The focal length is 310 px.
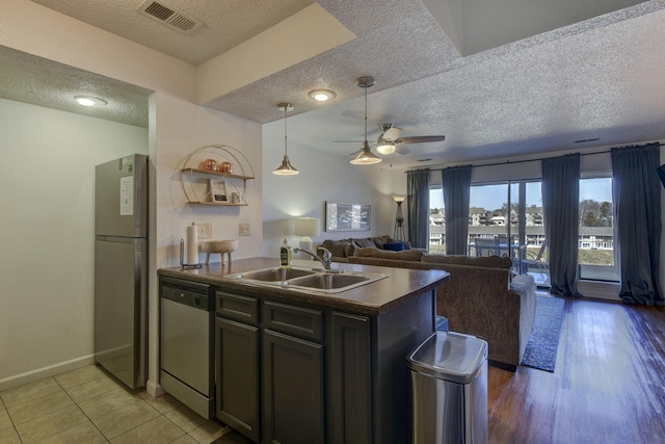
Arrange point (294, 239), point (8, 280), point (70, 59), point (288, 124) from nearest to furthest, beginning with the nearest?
point (70, 59) < point (8, 280) < point (288, 124) < point (294, 239)

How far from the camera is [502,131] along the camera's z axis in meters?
4.41

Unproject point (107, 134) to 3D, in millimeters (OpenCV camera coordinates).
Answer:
(-2116, -821, 2943)

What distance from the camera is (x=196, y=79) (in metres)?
2.55

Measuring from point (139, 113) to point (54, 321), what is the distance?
1916mm

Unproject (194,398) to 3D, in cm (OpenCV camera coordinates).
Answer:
(-88, 113, 200)

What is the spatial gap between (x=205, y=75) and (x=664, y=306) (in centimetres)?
682

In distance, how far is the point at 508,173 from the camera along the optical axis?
6.09 m

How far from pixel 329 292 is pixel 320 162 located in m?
4.37

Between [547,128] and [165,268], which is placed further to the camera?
[547,128]

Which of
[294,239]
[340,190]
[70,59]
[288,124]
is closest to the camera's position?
[70,59]

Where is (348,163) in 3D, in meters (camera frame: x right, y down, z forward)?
(0.32, -1.17, 6.28)

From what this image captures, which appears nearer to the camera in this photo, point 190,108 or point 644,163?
point 190,108

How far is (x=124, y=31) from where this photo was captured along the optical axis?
6.79 ft

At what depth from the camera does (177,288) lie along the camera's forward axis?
2.13m

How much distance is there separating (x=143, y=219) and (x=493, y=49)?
2.53 m

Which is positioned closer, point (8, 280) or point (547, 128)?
point (8, 280)

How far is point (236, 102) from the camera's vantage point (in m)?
2.49

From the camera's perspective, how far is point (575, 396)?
7.54 ft

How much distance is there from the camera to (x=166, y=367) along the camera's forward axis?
2.23m

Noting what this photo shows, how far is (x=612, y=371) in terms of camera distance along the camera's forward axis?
2.66 meters

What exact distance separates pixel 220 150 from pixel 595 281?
629cm

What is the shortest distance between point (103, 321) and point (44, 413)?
71 centimetres
